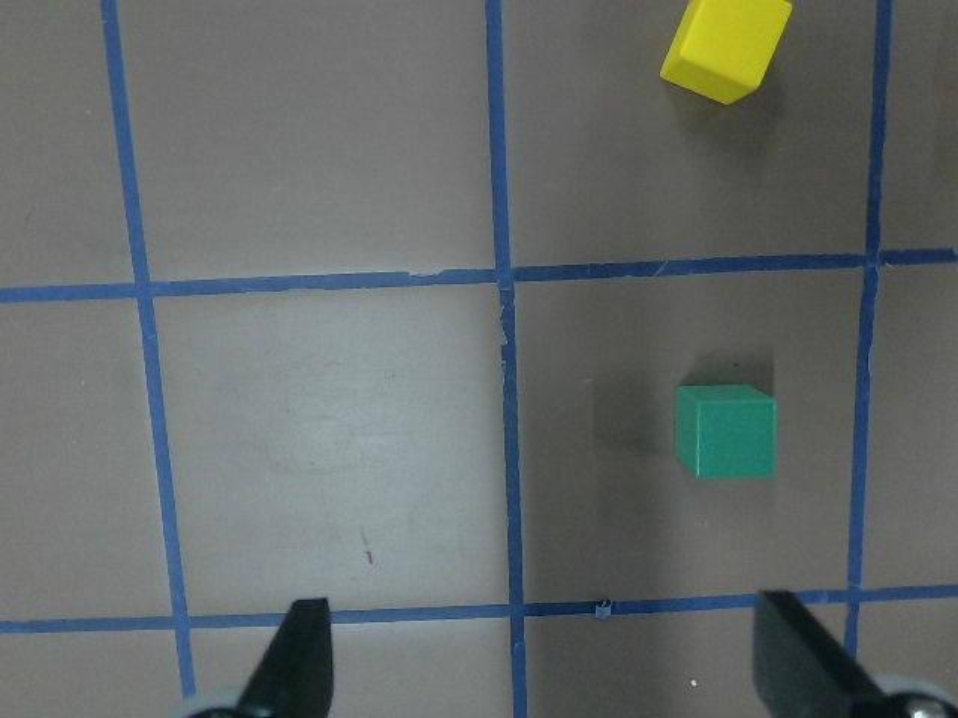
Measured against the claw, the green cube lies right.
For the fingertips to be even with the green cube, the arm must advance twenty-seven centimetres.
